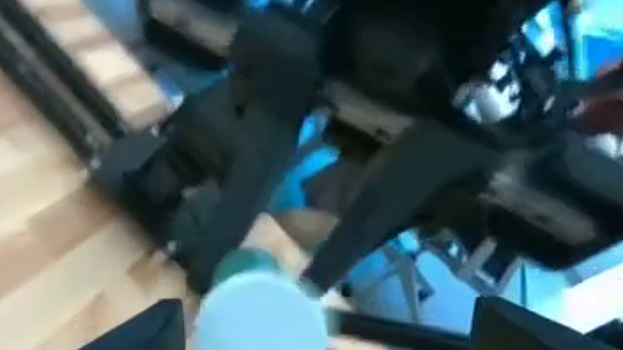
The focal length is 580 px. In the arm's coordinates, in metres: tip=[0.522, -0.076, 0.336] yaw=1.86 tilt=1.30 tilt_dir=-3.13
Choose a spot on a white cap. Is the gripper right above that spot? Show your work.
White cap: at (261, 340)
Going straight down, the gripper lands at: (314, 333)
Error right in the image ≈ -0.008 m
Error up in the image ≈ -0.002 m
Image right, in the arm's axes = (cos(yaw), sin(yaw)) = (cos(1.86), sin(1.86)) = (-0.285, 0.958)
Image up, in the arm's axes = (-sin(yaw), cos(yaw)) = (-0.958, -0.285)
Move = error right × image right + error up × image up = -0.008 × (-0.285, 0.958) + (-0.002) × (-0.958, -0.285) = (0.004, -0.007) m
New position = tip + move = (0.522, -0.076) + (0.004, -0.007) = (0.526, -0.083) m
Distance to move = √(0.004² + (-0.007)²) = 0.008 m
Lined up (within 0.02 m)? 0.008 < 0.02, so yes
